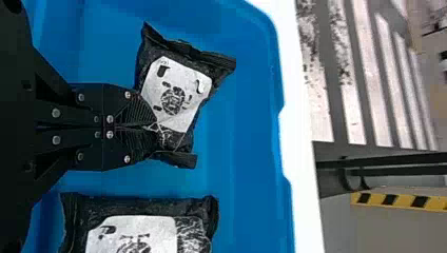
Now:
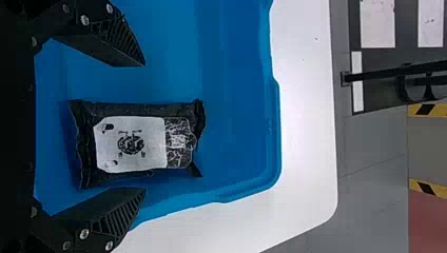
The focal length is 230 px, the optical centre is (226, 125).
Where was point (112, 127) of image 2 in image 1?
[114, 230]
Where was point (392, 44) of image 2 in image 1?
[331, 139]
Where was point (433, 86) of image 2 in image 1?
[366, 178]
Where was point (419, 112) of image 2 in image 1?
[359, 200]
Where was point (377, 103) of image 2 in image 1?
[328, 190]
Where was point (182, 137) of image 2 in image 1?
[196, 243]
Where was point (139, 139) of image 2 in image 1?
[146, 247]
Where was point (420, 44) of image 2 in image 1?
[350, 141]
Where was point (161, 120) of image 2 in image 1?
[172, 221]
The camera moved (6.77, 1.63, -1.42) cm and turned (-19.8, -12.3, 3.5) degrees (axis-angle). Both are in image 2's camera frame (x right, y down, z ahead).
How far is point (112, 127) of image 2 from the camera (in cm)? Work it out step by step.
In image 1: (114, 230)
Lens distortion: small
Without the rotation = (114, 230) rotated by (19.8, 12.3, -3.5) degrees = (180, 144)
Parallax in x = 180 − 112 = 68 px
Pixels from centre = 180 − 226 = -46 px
Depth = (focal length × move right − pixels from centre × move ahead) / parallax = (230 × 6.77 − (-46) × (-1.42)) / 68 = (1557.1 − 65.32) / 68 = 1491.78 / 68 = 21.9 cm
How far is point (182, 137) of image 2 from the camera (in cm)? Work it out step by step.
In image 1: (196, 243)
Lens distortion: small
Without the rotation = (196, 243) rotated by (19.8, 12.3, -3.5) degrees = (251, 154)
Parallax in x = 251 − 182 = 69 px
Pixels from centre = 251 − 226 = 25 px
Depth = (focal length × move right − pixels from centre × move ahead) / parallax = (230 × 6.77 − 25 × (-1.42)) / 69 = (1557.1 − (-35.5)) / 69 = 1592.6 / 69 = 23.1 cm
